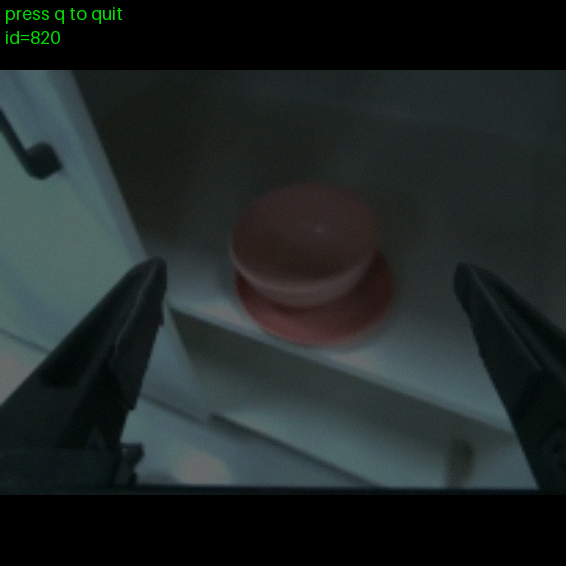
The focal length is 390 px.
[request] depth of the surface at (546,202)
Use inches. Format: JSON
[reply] {"result_in": 19.0}
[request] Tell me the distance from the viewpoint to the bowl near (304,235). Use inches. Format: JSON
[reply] {"result_in": 17.1}
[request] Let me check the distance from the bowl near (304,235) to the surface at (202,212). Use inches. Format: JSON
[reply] {"result_in": 6.7}
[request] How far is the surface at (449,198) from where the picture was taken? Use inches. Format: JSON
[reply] {"result_in": 21.1}
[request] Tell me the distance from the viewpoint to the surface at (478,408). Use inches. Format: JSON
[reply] {"result_in": 13.5}
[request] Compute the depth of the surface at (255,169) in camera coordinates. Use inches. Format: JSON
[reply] {"result_in": 23.6}
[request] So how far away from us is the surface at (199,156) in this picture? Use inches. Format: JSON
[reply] {"result_in": 24.5}
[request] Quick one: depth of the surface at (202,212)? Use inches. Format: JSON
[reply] {"result_in": 20.8}
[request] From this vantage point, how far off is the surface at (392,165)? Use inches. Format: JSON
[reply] {"result_in": 23.4}
